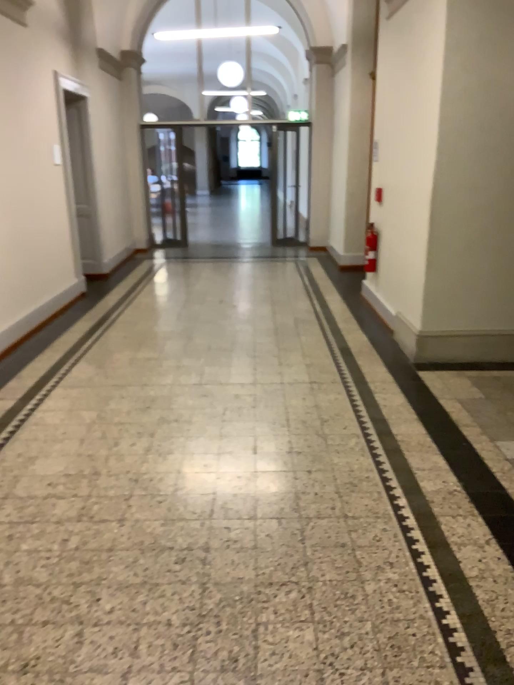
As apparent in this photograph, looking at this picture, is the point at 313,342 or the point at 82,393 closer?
the point at 82,393

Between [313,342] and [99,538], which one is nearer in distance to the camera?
[99,538]

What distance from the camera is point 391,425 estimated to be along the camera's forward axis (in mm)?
3451

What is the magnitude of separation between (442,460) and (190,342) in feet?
8.39

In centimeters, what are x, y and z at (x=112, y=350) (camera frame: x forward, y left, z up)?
(480, 119, -13)

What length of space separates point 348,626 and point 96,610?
90 centimetres

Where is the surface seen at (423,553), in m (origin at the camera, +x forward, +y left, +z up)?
(2.33, -0.68, -0.89)

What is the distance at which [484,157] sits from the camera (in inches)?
163

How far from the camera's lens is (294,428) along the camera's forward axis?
3443mm

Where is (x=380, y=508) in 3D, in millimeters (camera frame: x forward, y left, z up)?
(2639, -569, -794)

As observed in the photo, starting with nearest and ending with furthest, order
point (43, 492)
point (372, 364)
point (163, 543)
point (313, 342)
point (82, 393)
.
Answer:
point (163, 543), point (43, 492), point (82, 393), point (372, 364), point (313, 342)

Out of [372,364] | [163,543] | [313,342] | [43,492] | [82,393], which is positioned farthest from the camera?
[313,342]

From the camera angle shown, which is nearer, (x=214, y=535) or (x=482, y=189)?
(x=214, y=535)

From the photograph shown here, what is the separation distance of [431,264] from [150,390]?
7.43 ft

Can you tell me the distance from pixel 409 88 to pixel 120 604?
4.34 metres

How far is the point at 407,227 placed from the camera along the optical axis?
4.67 meters

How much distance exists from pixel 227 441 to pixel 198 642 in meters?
1.42

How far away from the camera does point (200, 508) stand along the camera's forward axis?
2660mm

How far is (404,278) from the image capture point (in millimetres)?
4781

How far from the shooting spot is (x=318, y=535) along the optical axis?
8.09 ft

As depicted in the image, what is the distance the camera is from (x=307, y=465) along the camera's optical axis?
3021mm

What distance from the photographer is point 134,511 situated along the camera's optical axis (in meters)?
2.64

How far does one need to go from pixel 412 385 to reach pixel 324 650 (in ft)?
7.98
